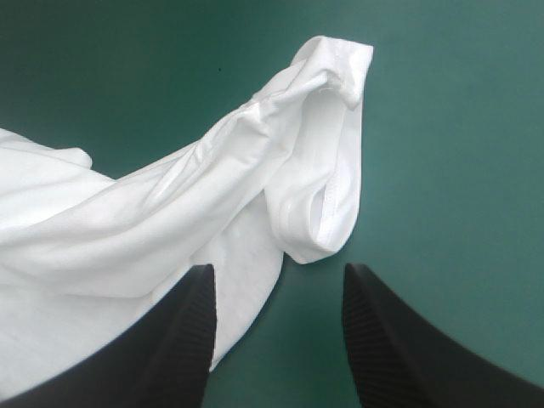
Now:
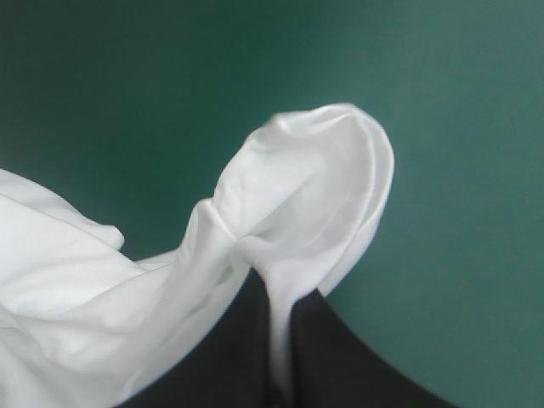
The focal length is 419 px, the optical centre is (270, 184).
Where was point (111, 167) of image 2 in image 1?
[61, 93]
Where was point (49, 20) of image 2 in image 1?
out of view
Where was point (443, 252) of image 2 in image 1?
[433, 130]
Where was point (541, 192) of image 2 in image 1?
[532, 52]
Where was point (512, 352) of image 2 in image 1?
[515, 221]
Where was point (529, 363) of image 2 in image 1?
[535, 229]
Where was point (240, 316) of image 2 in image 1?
on the gripper
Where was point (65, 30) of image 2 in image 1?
out of view
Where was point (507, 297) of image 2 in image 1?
[506, 165]
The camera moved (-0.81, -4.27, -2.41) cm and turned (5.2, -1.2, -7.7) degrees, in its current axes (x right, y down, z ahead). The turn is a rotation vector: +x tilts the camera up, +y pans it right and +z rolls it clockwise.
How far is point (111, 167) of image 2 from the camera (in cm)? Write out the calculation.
Same point in image 1: (61, 93)
Lens distortion: small
Corrected for the turn = (61, 93) rotated by (-5.2, 1.2, 7.7) degrees = (87, 107)
Shift in y = 107 - 167 = -60 px
Pixels from centre = 107 - 184 = -77 px
Depth = (focal length * move down - pixels from centre * move ahead) / shift = (419 * (-4.27) - (-77) * (-2.41)) / (-60) = (-1789.13 - 185.57) / (-60) = -1974.7 / (-60) = 32.9 cm
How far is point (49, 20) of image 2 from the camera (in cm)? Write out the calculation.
Same point in image 1: out of view, so can't triangulate
Estimated depth: about 39.5 cm
